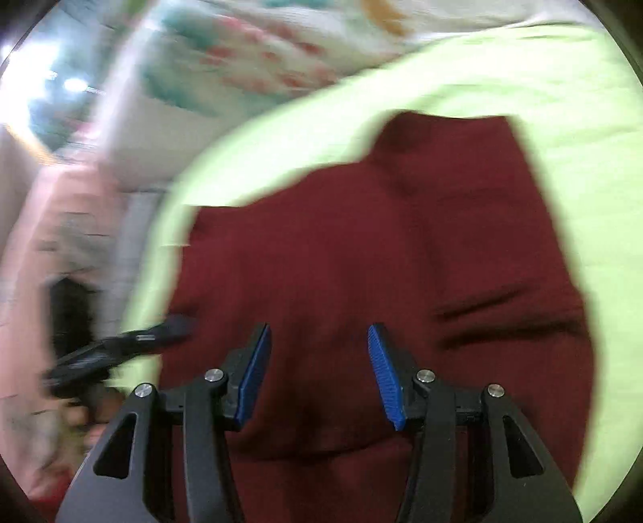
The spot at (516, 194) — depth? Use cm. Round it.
12 centimetres.
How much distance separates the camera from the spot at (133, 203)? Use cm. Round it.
60 centimetres.
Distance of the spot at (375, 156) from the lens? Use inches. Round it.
8 inches.
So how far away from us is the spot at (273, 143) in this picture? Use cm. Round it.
36 centimetres.
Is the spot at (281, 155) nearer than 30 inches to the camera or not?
Yep.
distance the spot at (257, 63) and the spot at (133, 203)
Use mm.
578 millimetres.
